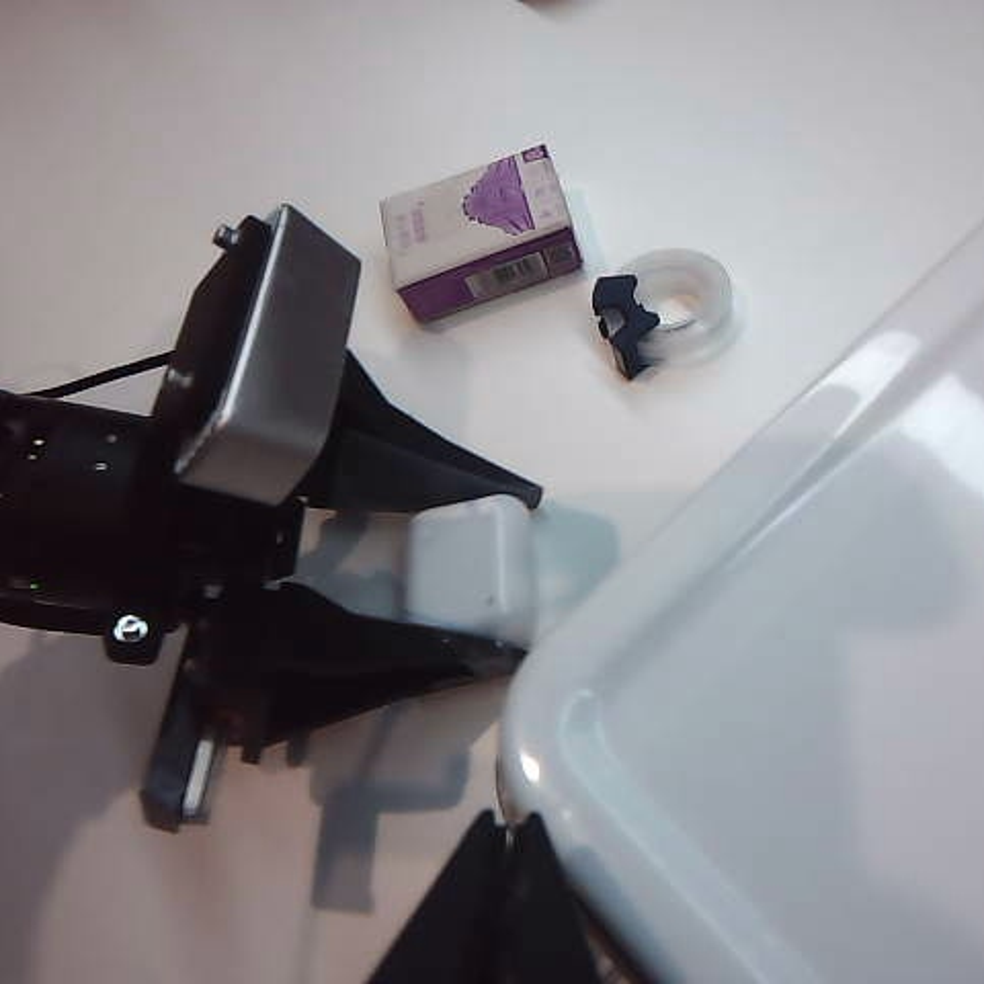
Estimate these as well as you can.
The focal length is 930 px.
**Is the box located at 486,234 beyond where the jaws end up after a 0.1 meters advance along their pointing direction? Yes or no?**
yes

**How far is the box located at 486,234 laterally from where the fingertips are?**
left by 4.1 centimeters

